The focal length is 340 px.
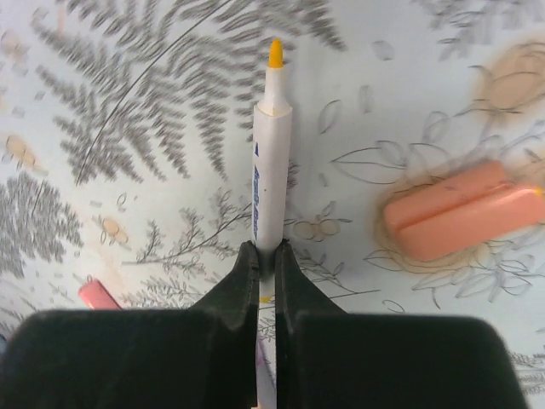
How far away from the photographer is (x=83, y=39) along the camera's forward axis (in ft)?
0.42

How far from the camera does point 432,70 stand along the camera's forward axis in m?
0.10

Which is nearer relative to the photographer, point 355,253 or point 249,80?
point 249,80

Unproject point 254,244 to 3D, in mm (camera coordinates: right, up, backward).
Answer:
(-8, -15, -141)

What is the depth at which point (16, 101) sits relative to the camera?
0.15m

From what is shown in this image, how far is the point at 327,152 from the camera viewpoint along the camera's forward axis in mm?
123

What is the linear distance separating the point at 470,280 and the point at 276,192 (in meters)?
0.09

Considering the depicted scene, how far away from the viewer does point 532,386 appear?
5.97 inches

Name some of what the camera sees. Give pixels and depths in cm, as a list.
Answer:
- pale pen [272,170]: 12.1 cm
- orange cap [460,212]: 10.3 cm

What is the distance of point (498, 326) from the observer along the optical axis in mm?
140

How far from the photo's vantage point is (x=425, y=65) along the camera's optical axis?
0.10 metres

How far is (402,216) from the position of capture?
0.11 metres

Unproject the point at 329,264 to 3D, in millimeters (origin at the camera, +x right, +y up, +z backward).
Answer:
(25, -25, -149)

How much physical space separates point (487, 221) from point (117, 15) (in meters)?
0.14

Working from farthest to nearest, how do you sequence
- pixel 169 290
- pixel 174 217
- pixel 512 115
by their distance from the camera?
pixel 169 290 → pixel 174 217 → pixel 512 115

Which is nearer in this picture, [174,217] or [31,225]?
[174,217]

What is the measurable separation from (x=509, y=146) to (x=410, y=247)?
4.4 centimetres

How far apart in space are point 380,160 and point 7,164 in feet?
0.61
